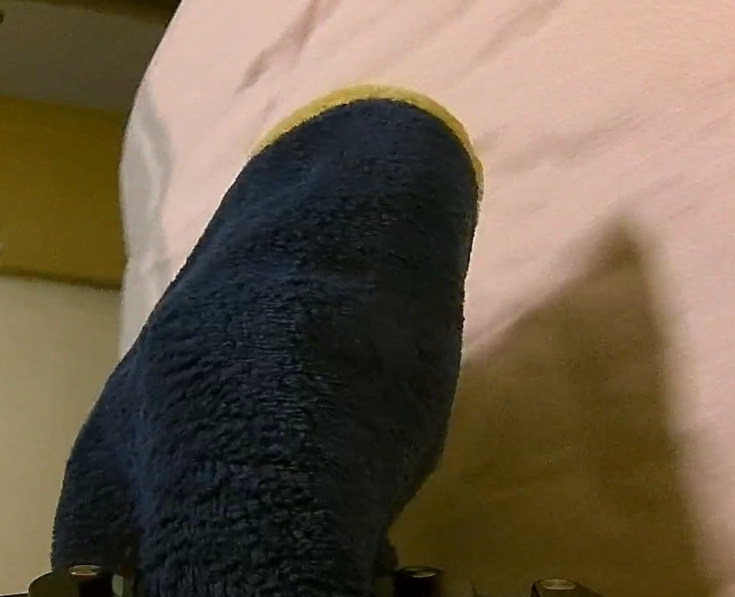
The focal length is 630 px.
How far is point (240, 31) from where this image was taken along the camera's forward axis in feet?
2.303

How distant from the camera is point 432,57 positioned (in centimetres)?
37.9

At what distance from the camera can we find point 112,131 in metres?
2.069

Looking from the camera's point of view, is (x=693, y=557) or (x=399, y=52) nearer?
(x=693, y=557)

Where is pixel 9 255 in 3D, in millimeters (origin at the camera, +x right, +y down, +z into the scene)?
(-1068, -161, 1677)

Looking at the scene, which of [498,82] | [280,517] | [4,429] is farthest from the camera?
[4,429]

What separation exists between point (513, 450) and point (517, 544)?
0.041m

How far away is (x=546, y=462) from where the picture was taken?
0.246m

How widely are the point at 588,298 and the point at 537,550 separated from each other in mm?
104

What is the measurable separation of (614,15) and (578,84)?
0.039 m

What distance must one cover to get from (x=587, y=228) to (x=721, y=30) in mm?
105

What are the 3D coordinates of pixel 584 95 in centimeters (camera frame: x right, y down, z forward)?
(10.3, -9.5, 26.9)

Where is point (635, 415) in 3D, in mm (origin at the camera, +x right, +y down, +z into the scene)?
(100, 39, 214)

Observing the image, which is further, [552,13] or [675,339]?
[552,13]

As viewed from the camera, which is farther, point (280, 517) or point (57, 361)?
point (57, 361)

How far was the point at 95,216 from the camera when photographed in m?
1.874

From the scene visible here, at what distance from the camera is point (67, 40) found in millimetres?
2525

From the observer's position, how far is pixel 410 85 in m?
0.399

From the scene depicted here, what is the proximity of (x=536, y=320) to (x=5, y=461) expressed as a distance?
64.41 inches

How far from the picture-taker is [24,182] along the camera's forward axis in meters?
1.797

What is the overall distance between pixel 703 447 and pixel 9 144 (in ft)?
7.168

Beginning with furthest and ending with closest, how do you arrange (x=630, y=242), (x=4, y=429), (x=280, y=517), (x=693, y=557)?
(x=4, y=429)
(x=630, y=242)
(x=693, y=557)
(x=280, y=517)

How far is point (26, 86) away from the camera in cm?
266.1
